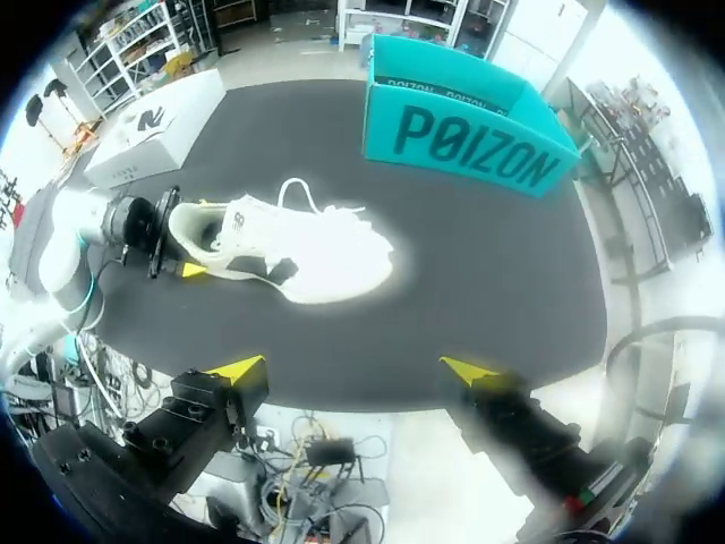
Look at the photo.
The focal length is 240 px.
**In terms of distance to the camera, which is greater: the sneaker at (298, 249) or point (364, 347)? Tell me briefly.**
That's point (364, 347).

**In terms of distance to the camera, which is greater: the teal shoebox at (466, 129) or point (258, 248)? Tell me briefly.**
That's the teal shoebox at (466, 129).

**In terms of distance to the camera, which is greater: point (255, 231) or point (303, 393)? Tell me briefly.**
That's point (303, 393).

